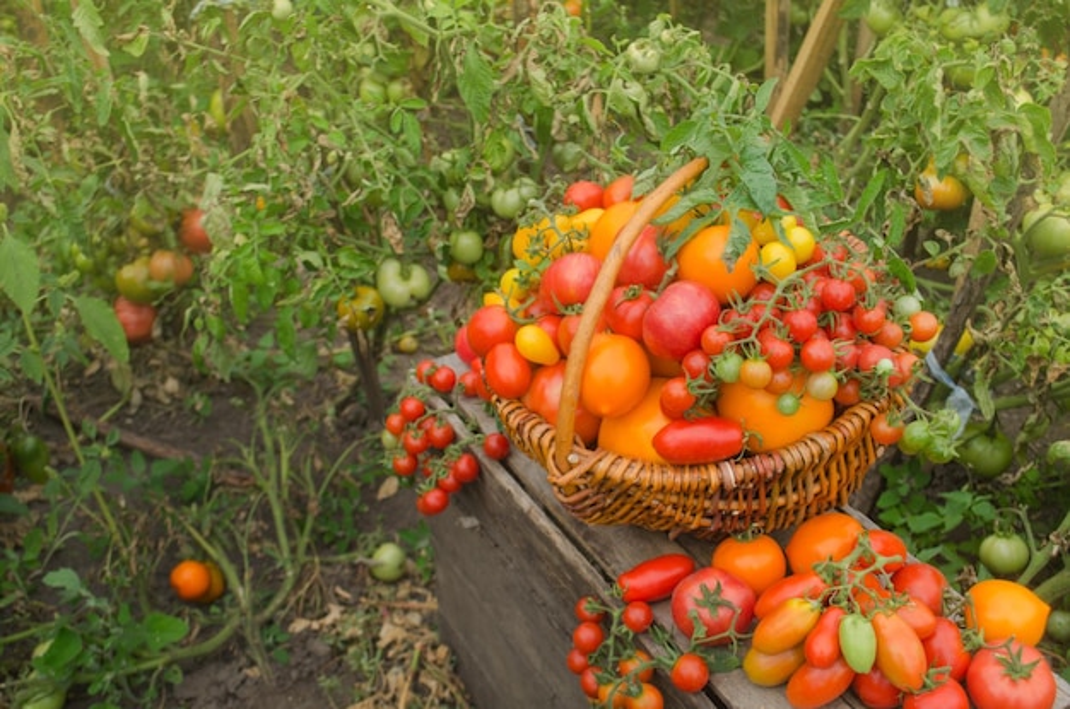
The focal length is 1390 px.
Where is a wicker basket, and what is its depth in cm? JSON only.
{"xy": [698, 484], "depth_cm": 110.9}
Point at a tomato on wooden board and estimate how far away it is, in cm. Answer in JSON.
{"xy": [655, 578], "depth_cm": 119.3}
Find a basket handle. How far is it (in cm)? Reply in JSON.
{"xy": [602, 298], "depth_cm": 110.0}
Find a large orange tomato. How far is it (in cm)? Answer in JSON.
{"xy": [771, 417], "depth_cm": 111.8}
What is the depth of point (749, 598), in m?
1.14
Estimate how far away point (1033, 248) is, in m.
1.44
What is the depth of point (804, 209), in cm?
117.4
